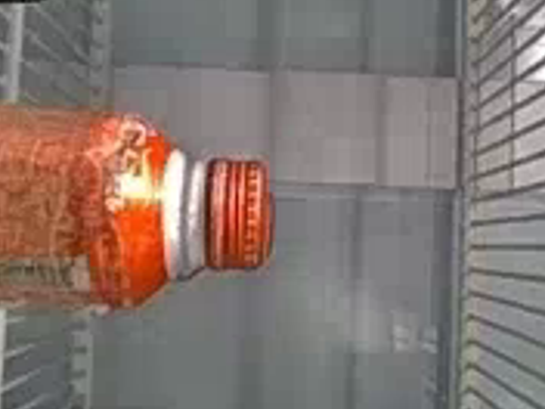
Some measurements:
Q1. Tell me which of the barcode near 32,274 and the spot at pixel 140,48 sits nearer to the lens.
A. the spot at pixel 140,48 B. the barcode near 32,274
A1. B. the barcode near 32,274

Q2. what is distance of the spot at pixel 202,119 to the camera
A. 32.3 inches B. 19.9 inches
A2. B. 19.9 inches

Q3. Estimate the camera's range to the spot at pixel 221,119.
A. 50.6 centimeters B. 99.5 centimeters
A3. A. 50.6 centimeters

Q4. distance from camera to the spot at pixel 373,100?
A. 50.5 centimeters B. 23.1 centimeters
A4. A. 50.5 centimeters

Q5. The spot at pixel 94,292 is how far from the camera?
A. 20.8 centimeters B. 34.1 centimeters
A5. A. 20.8 centimeters

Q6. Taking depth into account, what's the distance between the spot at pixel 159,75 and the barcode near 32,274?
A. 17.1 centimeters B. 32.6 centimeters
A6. B. 32.6 centimeters

